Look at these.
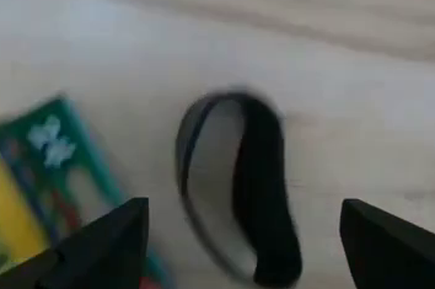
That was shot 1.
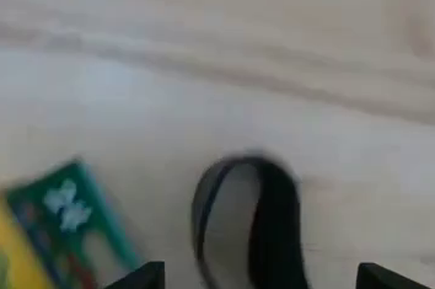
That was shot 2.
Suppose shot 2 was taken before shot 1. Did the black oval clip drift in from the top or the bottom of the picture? the bottom
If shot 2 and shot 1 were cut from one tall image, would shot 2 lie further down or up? up
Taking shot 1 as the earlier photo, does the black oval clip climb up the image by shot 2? no
